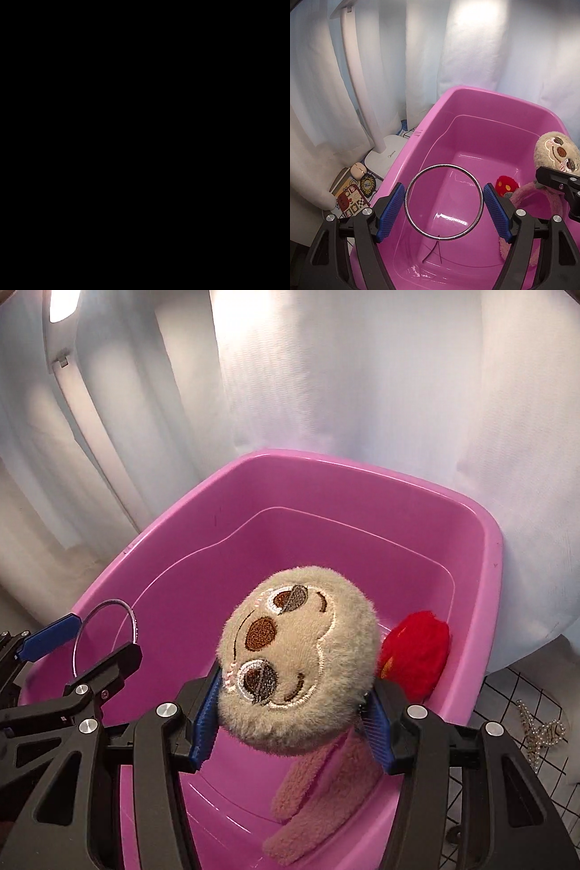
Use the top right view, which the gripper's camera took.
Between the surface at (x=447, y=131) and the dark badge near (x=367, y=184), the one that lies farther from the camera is the dark badge near (x=367, y=184).
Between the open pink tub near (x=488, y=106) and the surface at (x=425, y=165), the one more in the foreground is the surface at (x=425, y=165).
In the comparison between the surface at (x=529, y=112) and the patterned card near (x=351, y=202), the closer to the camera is the surface at (x=529, y=112).
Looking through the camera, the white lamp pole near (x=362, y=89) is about 23 centimeters away.
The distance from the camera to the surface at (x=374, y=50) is 23 centimeters.
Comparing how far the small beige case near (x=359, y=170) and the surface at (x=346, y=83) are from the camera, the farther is the small beige case near (x=359, y=170).
